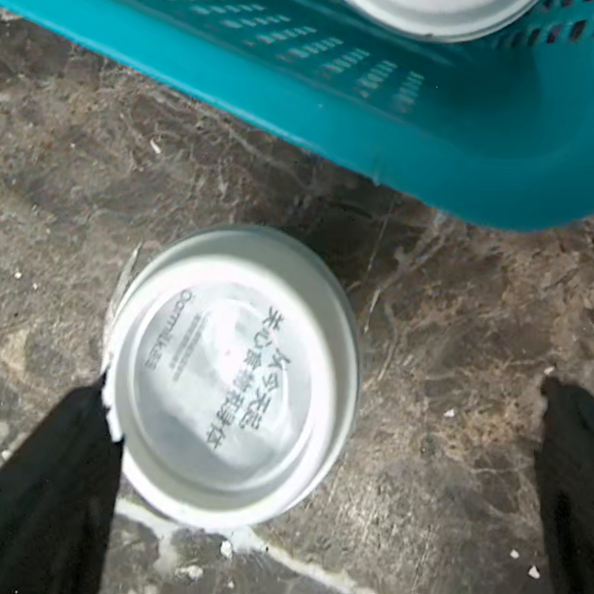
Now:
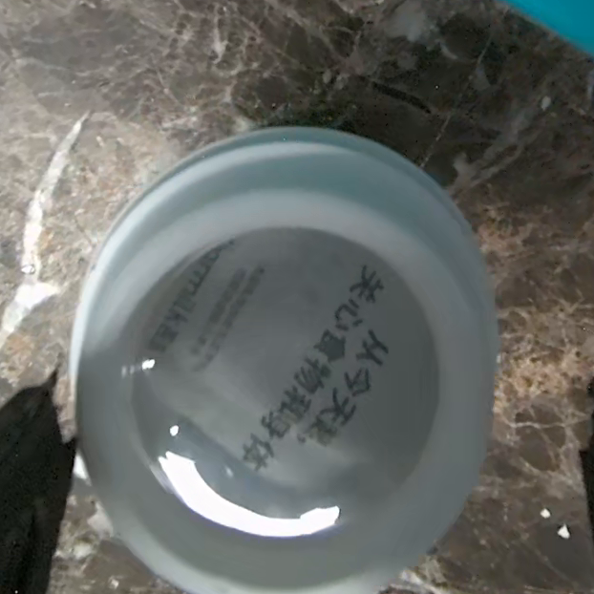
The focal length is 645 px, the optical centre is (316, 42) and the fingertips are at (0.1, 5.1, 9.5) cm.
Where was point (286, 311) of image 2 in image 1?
[225, 338]
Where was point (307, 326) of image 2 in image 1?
[238, 347]
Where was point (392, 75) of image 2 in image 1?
[342, 194]
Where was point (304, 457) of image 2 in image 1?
[243, 436]
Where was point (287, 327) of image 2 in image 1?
[226, 348]
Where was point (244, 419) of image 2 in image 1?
[206, 412]
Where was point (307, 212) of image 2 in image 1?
[229, 272]
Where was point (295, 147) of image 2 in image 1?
[229, 230]
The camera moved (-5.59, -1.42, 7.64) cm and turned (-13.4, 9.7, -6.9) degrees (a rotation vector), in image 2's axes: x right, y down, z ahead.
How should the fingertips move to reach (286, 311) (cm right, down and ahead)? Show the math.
In image 1: (225, 338)
Lens distortion: small
With the camera's turn undone = (225, 338) rotated by (13.4, -9.7, 6.9) degrees = (95, 160)
Disparity in x = 95 - 286 = -191 px
Pixels from centre = 95 - 316 = -221 px
Depth = (focal length × move right - pixels from centre × move ahead) / disparity = (645 × (-5.59) - (-221) × 7.64) / (-191) = (-3605.55 - (-1688.44)) / (-191) = -1917.11 / (-191) = 10.0 cm
Right of the camera ≈ -0.5 cm
Down from the camera ≈ 3.9 cm
Offset = (right, down, depth) - fingertips = (-0.5, 3.9, 10.0) - (0.1, 5.1, 9.5) = (-0.6, -1.2, 0.5) cm
Would the fingertips close on that exact spot? maybe
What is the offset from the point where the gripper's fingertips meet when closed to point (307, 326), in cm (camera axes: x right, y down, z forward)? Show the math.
In image 1: (238, 347)
Lens distortion: small
With the camera's turn undone = (238, 347) rotated by (13.4, -9.7, 6.9) degrees = (108, 169)
Disparity in x = 108 - 307 = -199 px
Pixels from centre = 108 - 316 = -208 px
Depth = (focal length × move right - pixels from centre × move ahead) / disparity = (645 × (-5.59) - (-208) × 7.64) / (-199) = (-3605.55 - (-1589.12)) / (-199) = -2016.43 / (-199) = 10.1 cm
Right of the camera ≈ -0.1 cm
Down from the camera ≈ 4.2 cm
Offset = (right, down, depth) - fingertips = (-0.1, 4.2, 10.1) - (0.1, 5.1, 9.5) = (-0.2, -0.9, 0.6) cm
Would the fingertips close on that exact spot? maybe
